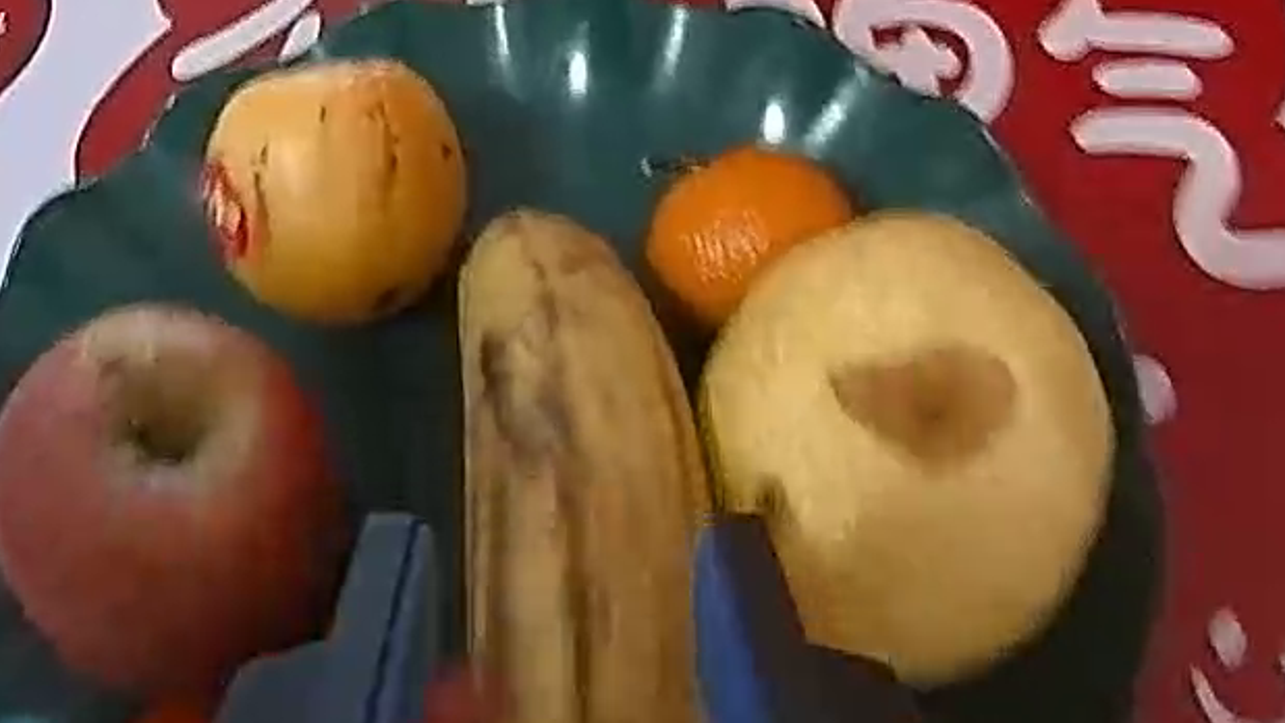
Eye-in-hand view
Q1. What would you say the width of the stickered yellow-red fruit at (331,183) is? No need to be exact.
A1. Approximately 2 in.

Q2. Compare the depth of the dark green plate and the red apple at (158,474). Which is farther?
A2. The dark green plate.

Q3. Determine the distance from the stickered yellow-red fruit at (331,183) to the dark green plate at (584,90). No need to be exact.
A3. Approximately 3 in.

